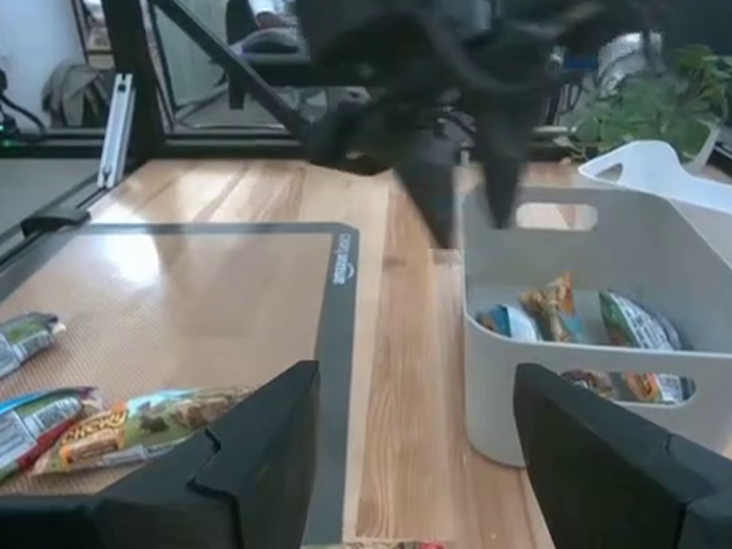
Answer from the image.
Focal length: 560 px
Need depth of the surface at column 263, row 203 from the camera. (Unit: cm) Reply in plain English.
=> Along the camera's viewing axis, the surface at column 263, row 203 is 60.3 centimeters out.
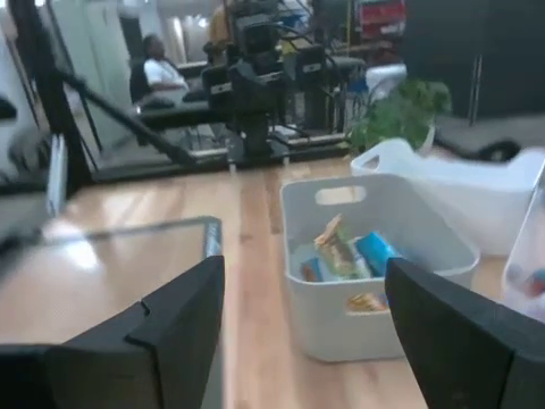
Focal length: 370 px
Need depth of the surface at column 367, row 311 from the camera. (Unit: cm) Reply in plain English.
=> Along the camera's viewing axis, the surface at column 367, row 311 is 26.1 centimeters out.
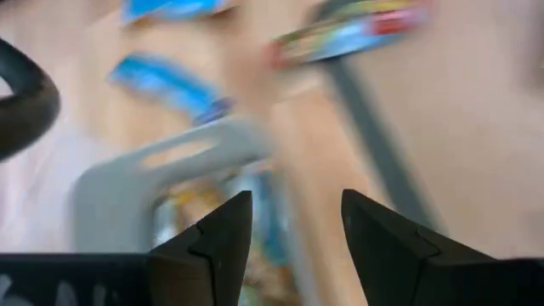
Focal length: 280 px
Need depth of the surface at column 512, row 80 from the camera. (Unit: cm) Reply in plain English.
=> Along the camera's viewing axis, the surface at column 512, row 80 is 20.1 centimeters out.
